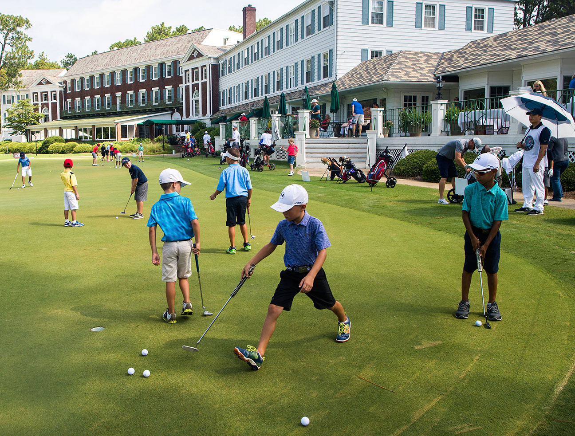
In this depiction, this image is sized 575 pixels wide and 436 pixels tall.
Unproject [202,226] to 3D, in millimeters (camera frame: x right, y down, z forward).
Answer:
(-2050, 202, 12289)

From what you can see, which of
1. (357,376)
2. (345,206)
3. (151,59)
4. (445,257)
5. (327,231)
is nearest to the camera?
(357,376)

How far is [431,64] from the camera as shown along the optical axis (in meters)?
31.5

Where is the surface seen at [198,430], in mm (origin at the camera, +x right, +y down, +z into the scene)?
(-640, 1526, 3684)

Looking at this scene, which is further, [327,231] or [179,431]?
[327,231]

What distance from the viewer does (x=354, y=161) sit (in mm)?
26984

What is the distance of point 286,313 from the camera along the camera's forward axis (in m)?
6.10

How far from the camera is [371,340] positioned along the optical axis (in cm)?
528

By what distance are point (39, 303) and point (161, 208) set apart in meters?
2.28

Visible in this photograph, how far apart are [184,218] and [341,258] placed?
3669 mm

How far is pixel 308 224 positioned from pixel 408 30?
115 feet

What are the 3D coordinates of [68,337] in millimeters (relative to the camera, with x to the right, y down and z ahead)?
(-2322, 1271, 5430)

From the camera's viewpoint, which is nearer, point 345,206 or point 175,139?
point 345,206

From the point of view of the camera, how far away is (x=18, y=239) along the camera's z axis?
1095 cm

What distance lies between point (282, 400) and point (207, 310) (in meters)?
2.40

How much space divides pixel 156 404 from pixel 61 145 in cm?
5982

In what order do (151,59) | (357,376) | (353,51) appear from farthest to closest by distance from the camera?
(151,59), (353,51), (357,376)

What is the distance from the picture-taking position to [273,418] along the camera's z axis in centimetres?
383

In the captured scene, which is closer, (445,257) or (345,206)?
(445,257)

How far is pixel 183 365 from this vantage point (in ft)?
15.6

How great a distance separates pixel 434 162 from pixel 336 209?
714 centimetres

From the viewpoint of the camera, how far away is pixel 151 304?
655 centimetres

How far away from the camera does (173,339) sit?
538cm
